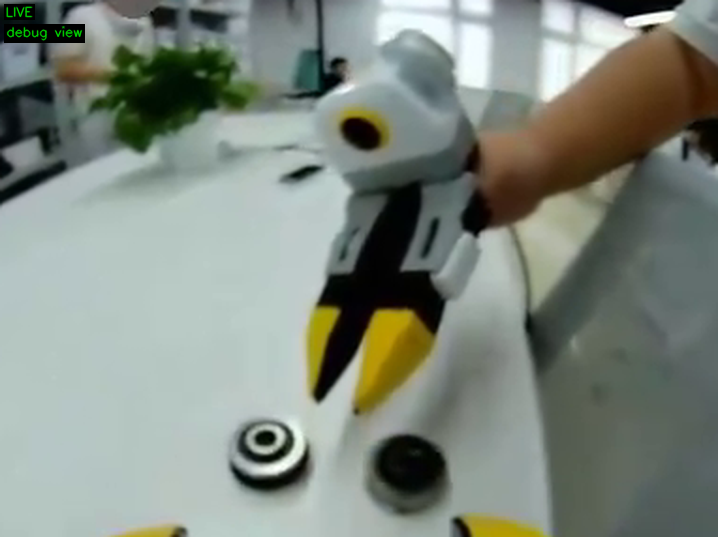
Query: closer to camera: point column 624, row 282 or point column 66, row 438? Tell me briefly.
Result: Point column 66, row 438 is nearer.
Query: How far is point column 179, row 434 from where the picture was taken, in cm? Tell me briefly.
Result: Around 20.6 cm.
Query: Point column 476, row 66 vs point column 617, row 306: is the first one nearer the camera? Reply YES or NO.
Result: NO
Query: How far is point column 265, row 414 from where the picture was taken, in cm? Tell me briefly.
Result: That's 22.7 cm.
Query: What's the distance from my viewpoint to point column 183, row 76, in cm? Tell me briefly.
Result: 65.9 cm or so.
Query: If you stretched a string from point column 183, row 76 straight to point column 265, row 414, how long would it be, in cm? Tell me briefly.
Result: It's about 69.6 cm.
